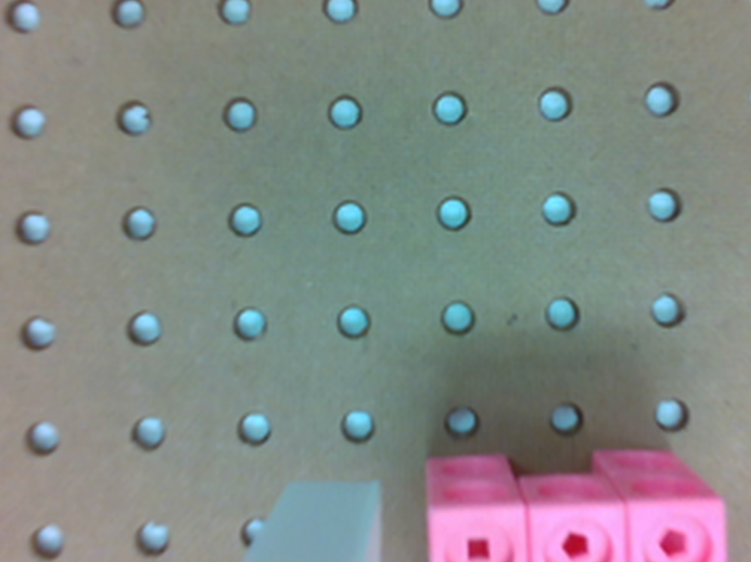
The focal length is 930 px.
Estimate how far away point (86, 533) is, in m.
0.226
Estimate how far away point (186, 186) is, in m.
0.224
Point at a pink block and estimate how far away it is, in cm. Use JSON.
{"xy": [576, 511], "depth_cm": 18.3}
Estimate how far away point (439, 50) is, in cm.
22.3
